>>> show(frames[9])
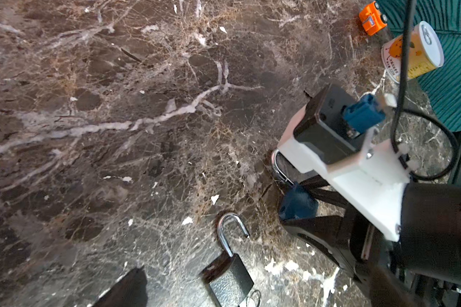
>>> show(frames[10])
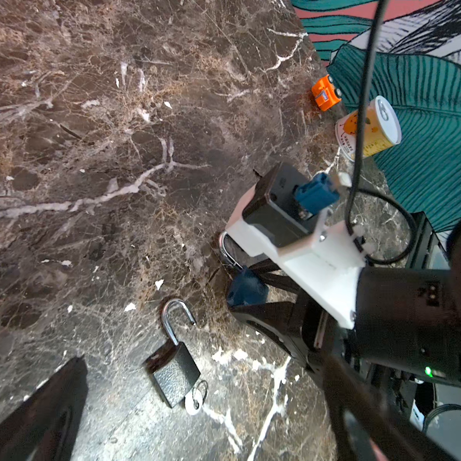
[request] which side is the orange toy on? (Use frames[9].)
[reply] right
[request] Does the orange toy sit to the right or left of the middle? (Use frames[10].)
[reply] right
